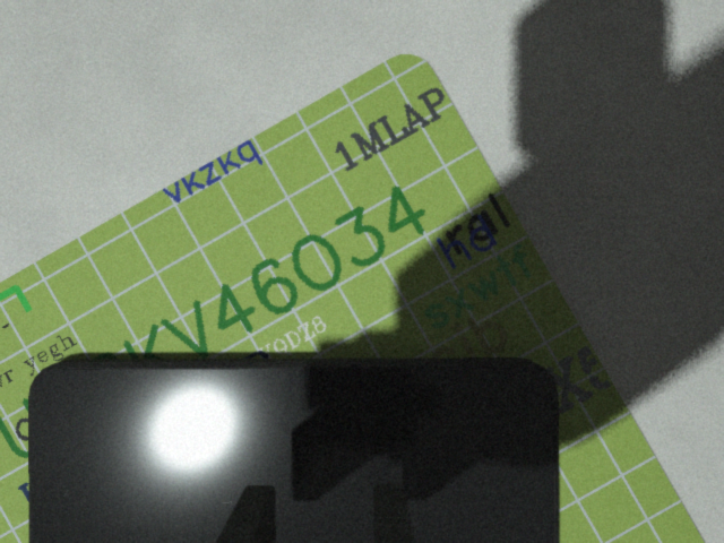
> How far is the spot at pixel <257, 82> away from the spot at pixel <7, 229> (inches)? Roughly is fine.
It's about 4 inches.
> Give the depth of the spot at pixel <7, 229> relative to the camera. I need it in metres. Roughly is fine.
I'd estimate 0.17 metres.
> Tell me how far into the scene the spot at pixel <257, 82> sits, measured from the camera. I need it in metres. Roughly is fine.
Depth: 0.17 metres.
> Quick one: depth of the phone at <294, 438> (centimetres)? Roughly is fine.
I'd say 16 centimetres.
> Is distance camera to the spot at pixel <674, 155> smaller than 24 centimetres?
Yes.
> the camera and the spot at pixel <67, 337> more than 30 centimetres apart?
No.
